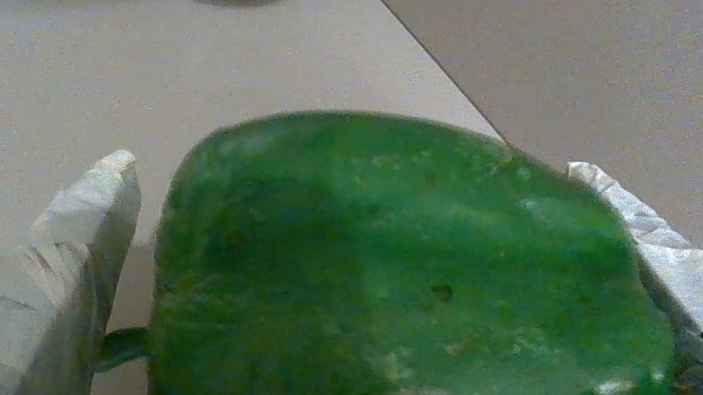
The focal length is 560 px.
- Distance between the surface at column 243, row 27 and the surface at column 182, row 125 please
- Approximately 6.2 cm.
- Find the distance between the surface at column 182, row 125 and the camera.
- Approximately 20.0 cm.
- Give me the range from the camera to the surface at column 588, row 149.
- Approximately 19.8 cm.
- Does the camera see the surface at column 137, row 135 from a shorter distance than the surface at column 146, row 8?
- Yes.
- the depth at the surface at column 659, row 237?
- Approximately 10.7 cm.
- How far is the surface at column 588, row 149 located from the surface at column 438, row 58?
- Approximately 7.8 cm.
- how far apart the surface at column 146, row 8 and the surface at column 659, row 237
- Approximately 21.2 cm.
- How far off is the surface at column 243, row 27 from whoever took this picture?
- Approximately 23.8 cm.
